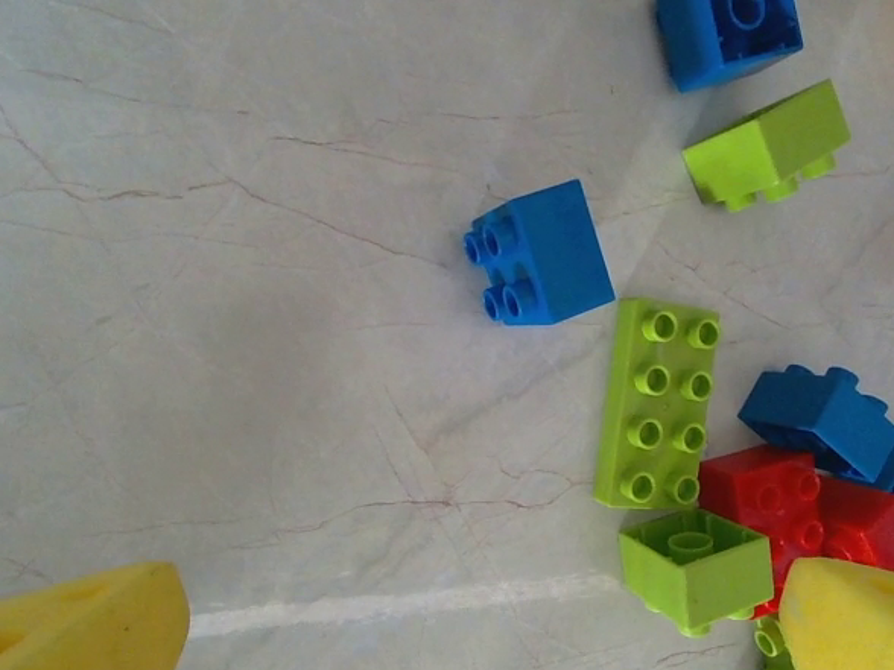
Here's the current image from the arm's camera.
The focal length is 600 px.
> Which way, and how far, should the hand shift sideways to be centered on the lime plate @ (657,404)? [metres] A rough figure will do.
0.05 m to the right
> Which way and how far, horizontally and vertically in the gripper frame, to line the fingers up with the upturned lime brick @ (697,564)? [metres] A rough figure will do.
0.06 m to the right / 0.05 m down
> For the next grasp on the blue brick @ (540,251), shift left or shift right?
Right
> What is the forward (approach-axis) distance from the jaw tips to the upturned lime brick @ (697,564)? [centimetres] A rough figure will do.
About 5 cm
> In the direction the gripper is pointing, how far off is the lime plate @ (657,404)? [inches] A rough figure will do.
About 4 in
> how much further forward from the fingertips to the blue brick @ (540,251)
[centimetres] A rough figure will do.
About 7 cm
